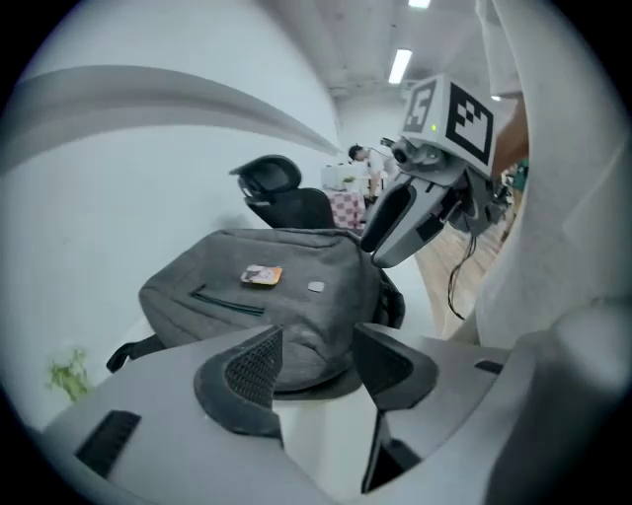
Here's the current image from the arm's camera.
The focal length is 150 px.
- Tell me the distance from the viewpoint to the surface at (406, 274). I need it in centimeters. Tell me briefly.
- Looks like 26.5 cm.
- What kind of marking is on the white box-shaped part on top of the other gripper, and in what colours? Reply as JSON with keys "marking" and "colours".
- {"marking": "square fiducial marker", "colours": ["black", "white"]}
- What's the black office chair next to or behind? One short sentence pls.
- The black chair is behind the grey backpack.
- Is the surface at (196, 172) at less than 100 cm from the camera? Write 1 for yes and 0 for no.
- 1
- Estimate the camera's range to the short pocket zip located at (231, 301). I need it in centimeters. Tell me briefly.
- Maybe 21.0 cm.
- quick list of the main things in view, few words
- backpack, office chair, two grippers, person, green plant, ceiling lights
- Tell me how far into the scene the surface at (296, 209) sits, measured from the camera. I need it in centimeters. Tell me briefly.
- Depth: 57.6 cm.
